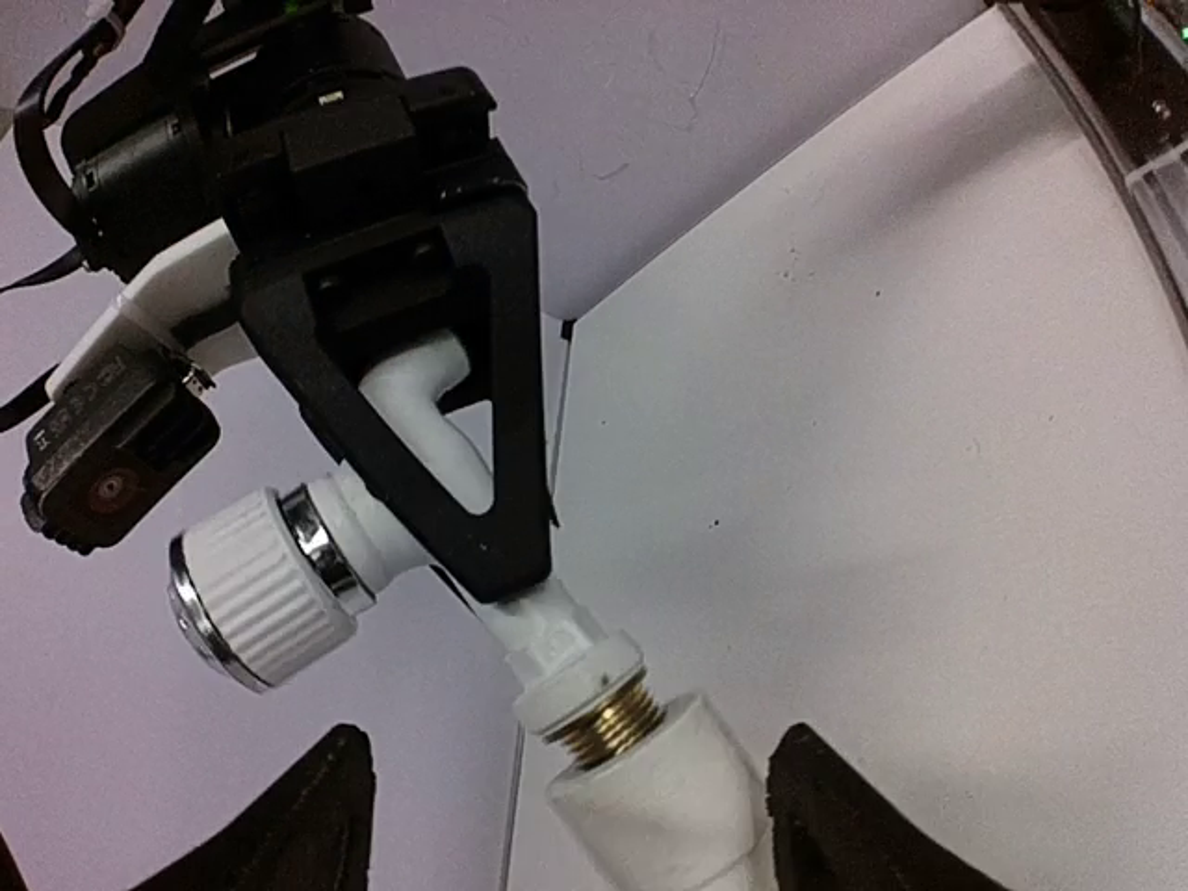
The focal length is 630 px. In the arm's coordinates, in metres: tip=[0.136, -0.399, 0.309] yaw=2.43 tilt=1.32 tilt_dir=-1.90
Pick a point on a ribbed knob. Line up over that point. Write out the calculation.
Ribbed knob: pixel (249, 594)
Going straight down, the gripper lands at: (659, 761)
Offset right in the picture: about -0.032 m
Offset up in the picture: about 0.024 m
Picture right, in the arm's axes = (cos(yaw), sin(yaw)) = (cos(2.43), sin(2.43)) = (-0.757, 0.653)
Picture up, in the arm's axes = (-sin(yaw), cos(yaw)) = (-0.653, -0.757)
Move = offset right * picture right + offset up * picture up = -0.032 * (-0.757, 0.653) + 0.024 * (-0.653, -0.757) = (0.009, -0.039) m
Target = tip + move = (0.136, -0.399) + (0.009, -0.039) = (0.145, -0.438) m
Length of the move = sqrt(0.009^2 + (-0.039)^2) = 0.040 m
Already lined up (within 0.02 m)? 0.040 >= 0.02, so no
